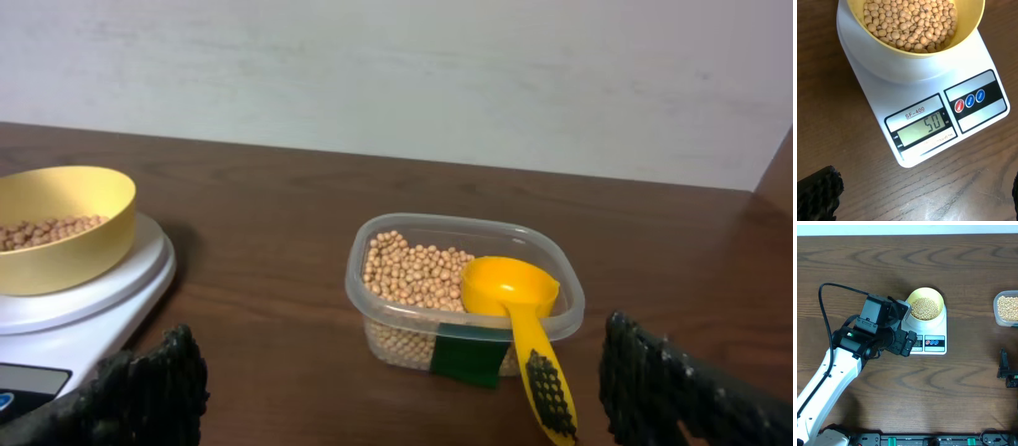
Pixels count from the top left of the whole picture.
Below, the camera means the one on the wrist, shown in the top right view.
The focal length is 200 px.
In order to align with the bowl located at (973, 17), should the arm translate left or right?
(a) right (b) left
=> a
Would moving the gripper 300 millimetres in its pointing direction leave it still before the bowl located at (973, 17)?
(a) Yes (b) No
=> b
